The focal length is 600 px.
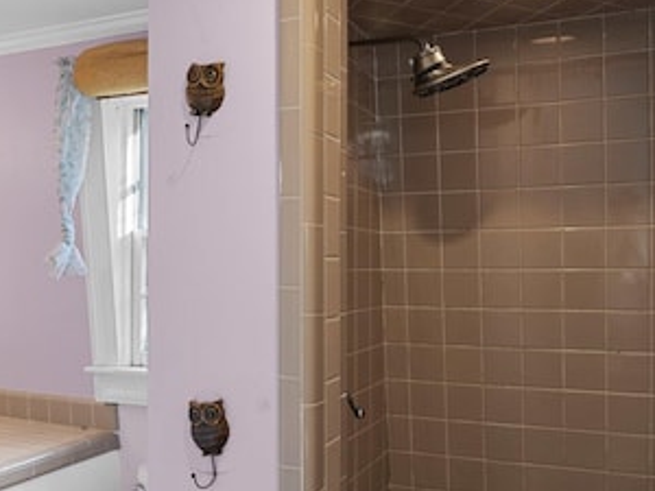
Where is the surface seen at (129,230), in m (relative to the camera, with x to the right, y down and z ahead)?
(-0.75, -0.05, 2.40)

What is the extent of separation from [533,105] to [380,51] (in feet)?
1.74

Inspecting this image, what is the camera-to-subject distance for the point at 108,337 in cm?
235

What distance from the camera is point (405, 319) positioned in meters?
1.92

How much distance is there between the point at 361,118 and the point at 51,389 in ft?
5.28

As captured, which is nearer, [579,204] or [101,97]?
[579,204]

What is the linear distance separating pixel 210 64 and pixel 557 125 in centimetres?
106

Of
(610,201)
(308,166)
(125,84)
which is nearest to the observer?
(308,166)

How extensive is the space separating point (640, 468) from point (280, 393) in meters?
1.16

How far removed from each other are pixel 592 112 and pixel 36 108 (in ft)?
6.69

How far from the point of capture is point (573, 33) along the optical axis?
5.67 feet

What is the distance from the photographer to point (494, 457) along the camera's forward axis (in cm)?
178

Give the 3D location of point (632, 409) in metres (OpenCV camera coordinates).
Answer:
(0.87, 0.47, 1.62)

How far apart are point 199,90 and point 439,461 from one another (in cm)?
132

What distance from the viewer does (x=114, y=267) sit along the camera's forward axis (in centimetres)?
239

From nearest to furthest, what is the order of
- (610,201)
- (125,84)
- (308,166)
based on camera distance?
(308,166), (610,201), (125,84)

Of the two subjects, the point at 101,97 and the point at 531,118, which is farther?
the point at 101,97

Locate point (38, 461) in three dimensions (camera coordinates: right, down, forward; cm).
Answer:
(-92, 70, 198)

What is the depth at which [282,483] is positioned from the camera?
107 centimetres

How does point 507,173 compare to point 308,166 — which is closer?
point 308,166

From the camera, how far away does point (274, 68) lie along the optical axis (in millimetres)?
1127

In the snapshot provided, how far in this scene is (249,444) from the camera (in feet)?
3.64

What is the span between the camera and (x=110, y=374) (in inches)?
89.4
